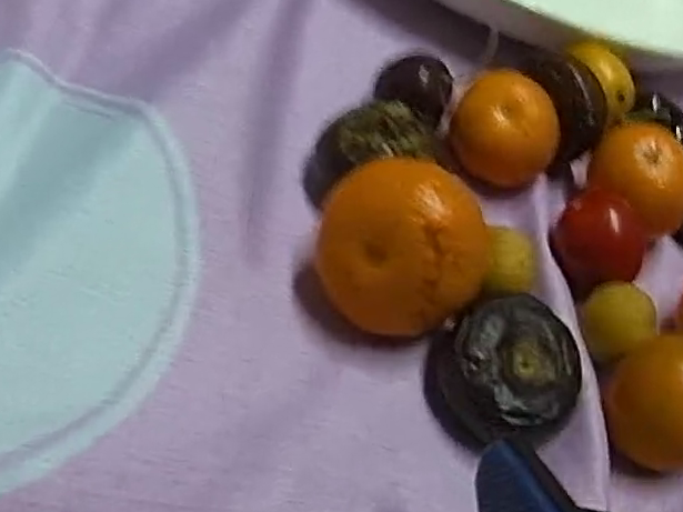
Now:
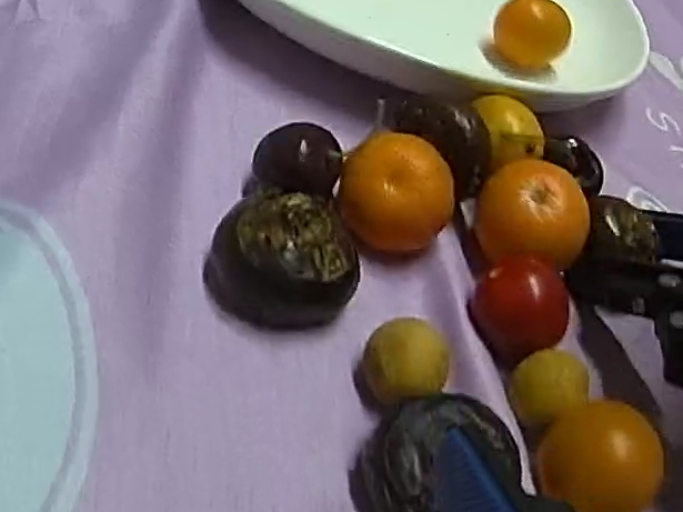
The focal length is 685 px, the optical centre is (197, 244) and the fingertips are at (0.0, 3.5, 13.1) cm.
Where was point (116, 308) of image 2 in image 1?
[220, 192]
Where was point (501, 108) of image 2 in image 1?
[596, 57]
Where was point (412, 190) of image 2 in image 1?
[519, 126]
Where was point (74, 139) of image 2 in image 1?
[191, 45]
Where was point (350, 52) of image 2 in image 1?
out of view
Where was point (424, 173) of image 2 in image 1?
[533, 115]
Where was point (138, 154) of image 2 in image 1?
[251, 62]
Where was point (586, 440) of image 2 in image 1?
[655, 372]
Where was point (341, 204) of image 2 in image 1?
[451, 127]
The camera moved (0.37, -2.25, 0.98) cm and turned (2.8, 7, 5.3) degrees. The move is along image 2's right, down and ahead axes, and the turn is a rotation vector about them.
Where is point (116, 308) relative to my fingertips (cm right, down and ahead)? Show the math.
Match in image 1: (220, 192)
Lens distortion: small
Without the rotation = (220, 192) rotated by (-2.8, -7, -5.3) degrees = (133, 227)
Shift in y = 227 - 308 = -81 px
Pixels from centre = 227 - 244 = -17 px
Depth = (focal length × move down - pixels from centre × move ahead) / shift = (685 × (-2.25) - (-17) × 0.98) / (-81) = (-1541.25 - (-16.66)) / (-81) = -1524.59 / (-81) = 18.8 cm
Right of the camera = (x - centre x) × depth / focal length = (116 - 197) × 18.8 / 685 = -2.2 cm
Down from the camera = (y - centre y) × depth / focal length = (308 - 244) × 18.8 / 685 = 1.8 cm
From the fingertips = (right, down, depth) - fingertips = (-2.2, 1.8, 18.8) - (0.0, 3.5, 13.1) = (-2.2, -1.7, 5.7) cm
Between the fingers? no
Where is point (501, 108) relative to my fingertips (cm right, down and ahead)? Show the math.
Match in image 1: (596, 57)
Lens distortion: too large to triangulate
Depth by eye ≈ 22.9 cm
Right of the camera ≈ 11.1 cm
Down from the camera ≈ -5.0 cm
From the fingertips = (right, down, depth) - fingertips = (11.1, -5.0, 22.9) - (0.0, 3.5, 13.1) = (11.1, -8.5, 9.8) cm
Between the fingers? no
